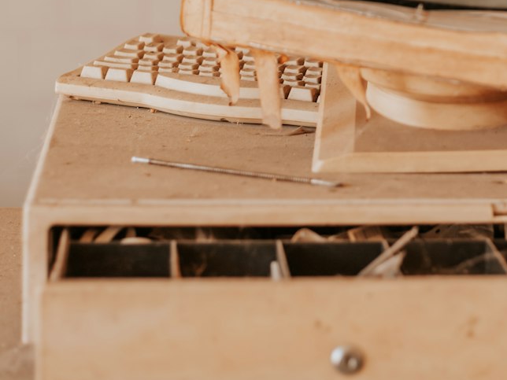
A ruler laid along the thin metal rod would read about 147 millimetres.
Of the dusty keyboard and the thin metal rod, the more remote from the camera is the dusty keyboard.
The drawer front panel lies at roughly 936 millimetres from the camera.
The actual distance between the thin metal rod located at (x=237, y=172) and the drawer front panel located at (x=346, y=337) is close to 171 millimetres.
